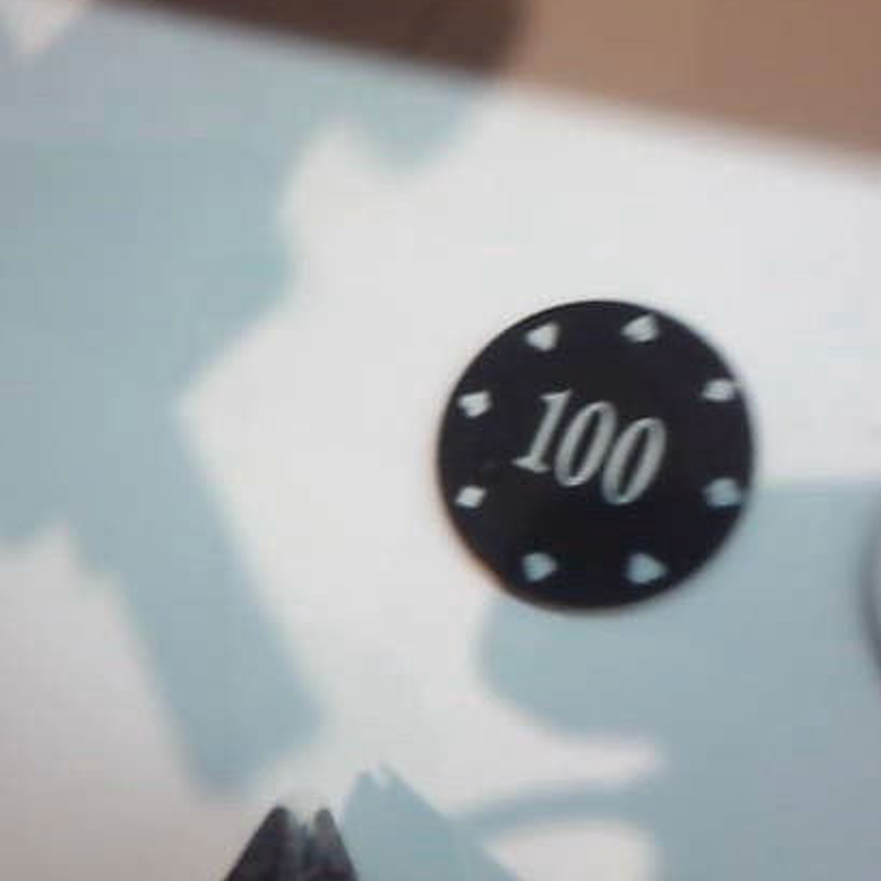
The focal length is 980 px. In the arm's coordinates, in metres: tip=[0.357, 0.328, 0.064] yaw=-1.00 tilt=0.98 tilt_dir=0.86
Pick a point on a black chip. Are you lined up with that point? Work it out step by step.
Black chip: pixel (597, 438)
Going straight down, the gripper lands at: (398, 813)
Gap right in the picture ~ 0.027 m
Gap up in the picture ~ 0.043 m
Picture right, in the arm's axes = (cos(yaw), sin(yaw)) = (cos(-1.00), sin(-1.00)) = (0.540, -0.841)
Picture up, in the arm's axes = (-sin(yaw), cos(yaw)) = (0.841, 0.540)
Move = gap right * picture right + gap up * picture up = 0.027 * (0.540, -0.841) + 0.043 * (0.841, 0.540) = (0.051, 0.001) m
Goal = tip + move = (0.357, 0.328) + (0.051, 0.001) = (0.408, 0.329) m
Distance to move = sqrt(0.051**2 + 0.001**2) = 0.051 m
Lined up (within 0.02 m)? 0.051 >= 0.02, so no
